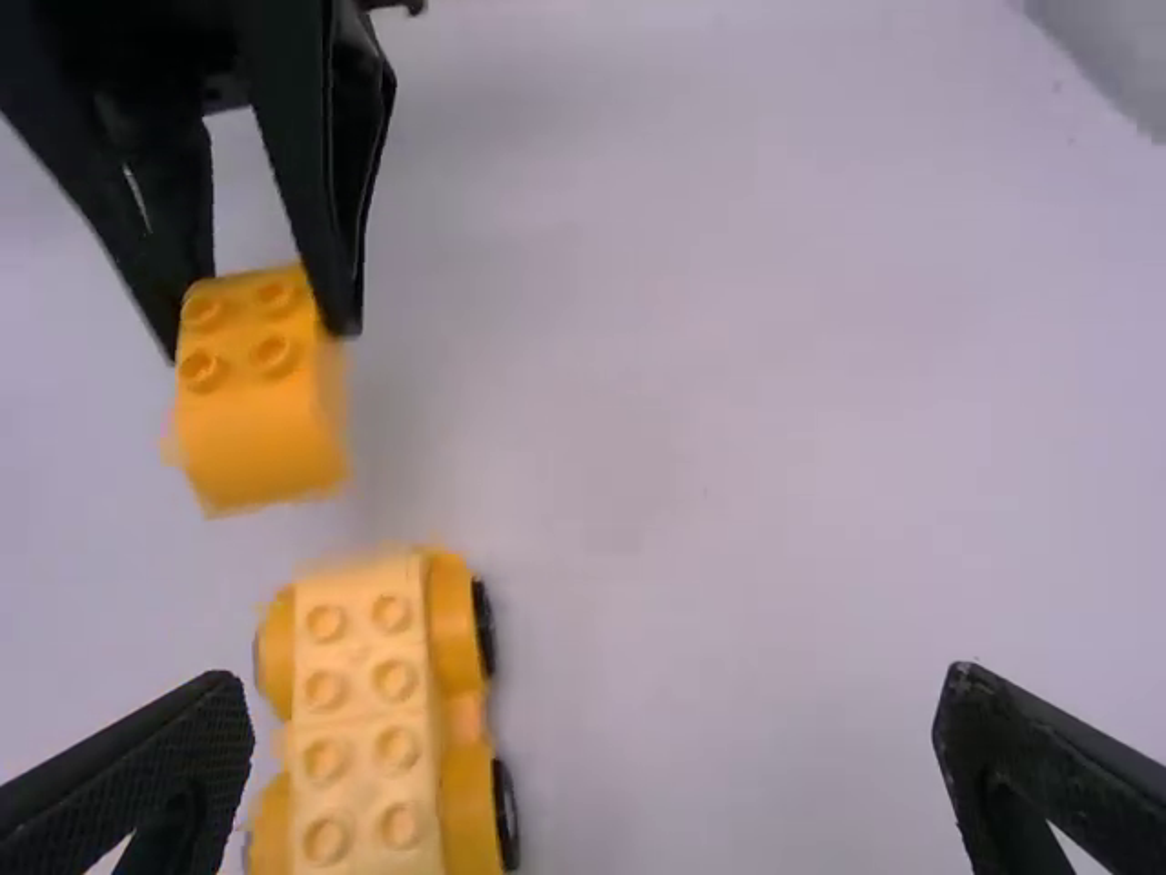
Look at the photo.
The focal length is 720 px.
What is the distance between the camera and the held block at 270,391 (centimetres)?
15.2 centimetres
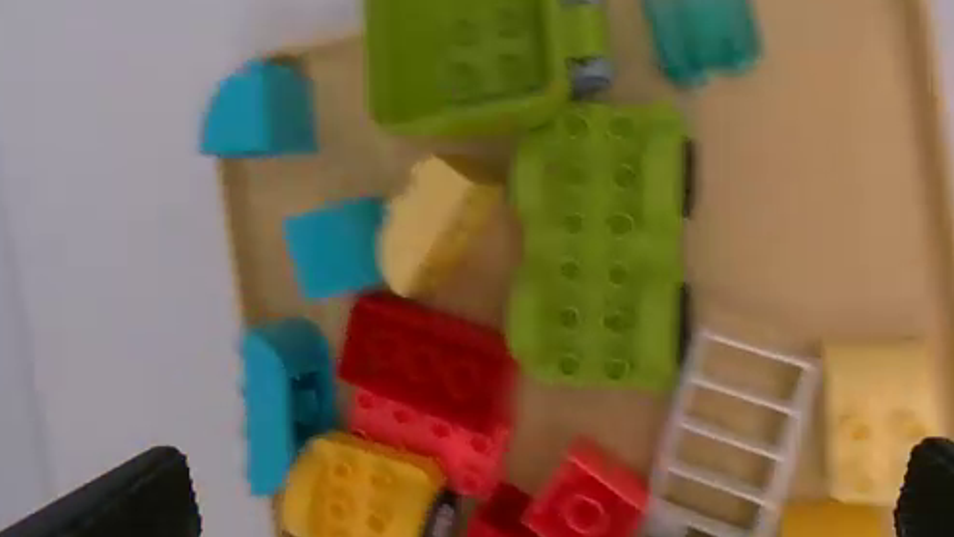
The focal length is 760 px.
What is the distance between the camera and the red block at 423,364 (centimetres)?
27.2 centimetres
